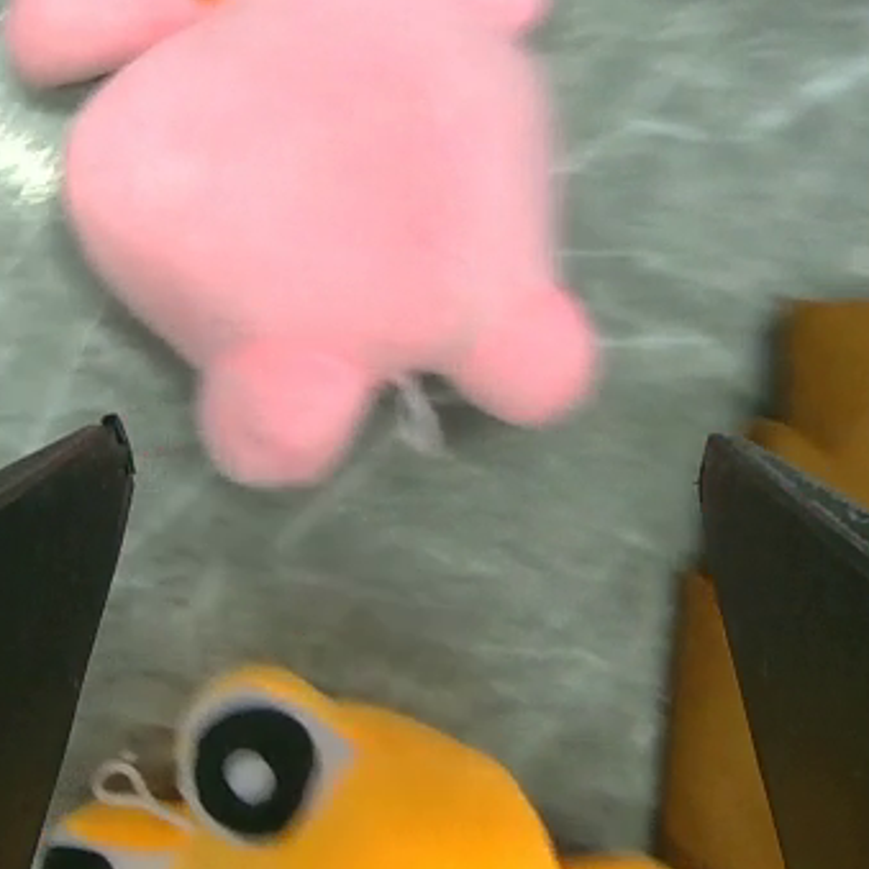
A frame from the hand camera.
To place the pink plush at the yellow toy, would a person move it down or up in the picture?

down

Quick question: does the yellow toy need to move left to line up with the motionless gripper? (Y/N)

N

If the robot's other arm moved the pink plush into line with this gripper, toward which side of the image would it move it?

right

